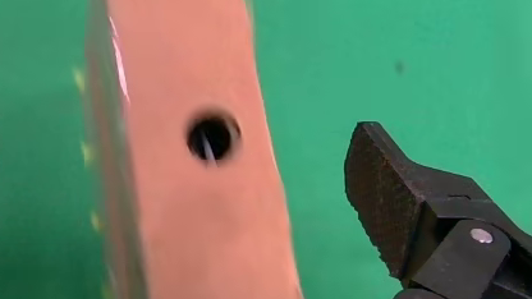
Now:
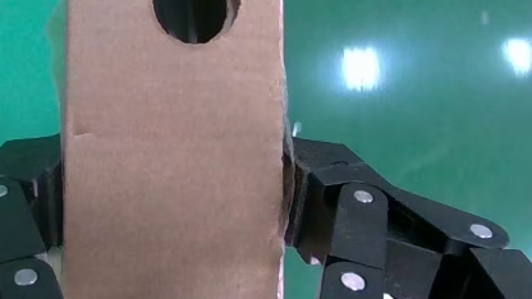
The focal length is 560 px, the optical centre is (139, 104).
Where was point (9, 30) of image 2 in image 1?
[321, 100]
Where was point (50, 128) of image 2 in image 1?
hidden
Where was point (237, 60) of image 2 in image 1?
moved
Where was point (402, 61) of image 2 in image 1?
out of view
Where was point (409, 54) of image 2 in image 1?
out of view
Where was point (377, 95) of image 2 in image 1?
out of view
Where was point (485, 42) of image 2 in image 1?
out of view
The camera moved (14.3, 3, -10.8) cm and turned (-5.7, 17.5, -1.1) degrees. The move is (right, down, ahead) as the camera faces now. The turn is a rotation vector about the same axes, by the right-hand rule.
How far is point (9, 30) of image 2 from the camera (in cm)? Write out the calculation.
In image 1: (321, 100)
Lens distortion: small
Without the rotation = (321, 100) rotated by (5.7, -17.5, 1.1) degrees = (145, 47)
Disparity in x = 145 - 9 = 136 px
Pixels from centre = 145 - 139 = 6 px
Depth = (focal length * move right - pixels from centre * move ahead) / disparity = (560 * 14.3 - 6 * (-10.8)) / 136 = (8008 - (-64.8)) / 136 = 8072.8 / 136 = 59.4 cm
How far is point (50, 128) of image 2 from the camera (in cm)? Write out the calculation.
In image 1: hidden, so can't triangulate
Depth ~ 58.8 cm
